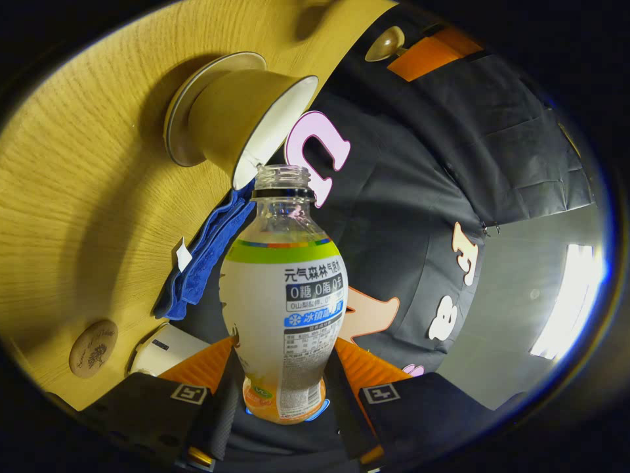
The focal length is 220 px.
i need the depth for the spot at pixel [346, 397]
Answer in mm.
66
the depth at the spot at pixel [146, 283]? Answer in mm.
187
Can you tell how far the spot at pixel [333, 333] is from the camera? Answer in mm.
94
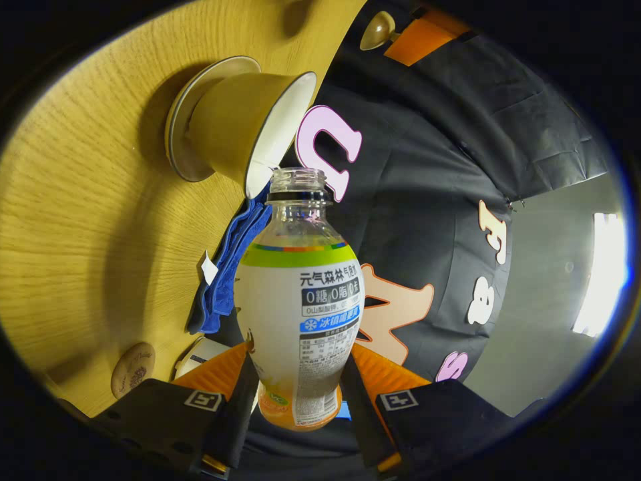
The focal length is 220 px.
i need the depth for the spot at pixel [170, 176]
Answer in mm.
111
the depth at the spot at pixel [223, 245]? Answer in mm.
327
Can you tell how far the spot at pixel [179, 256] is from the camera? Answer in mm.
184
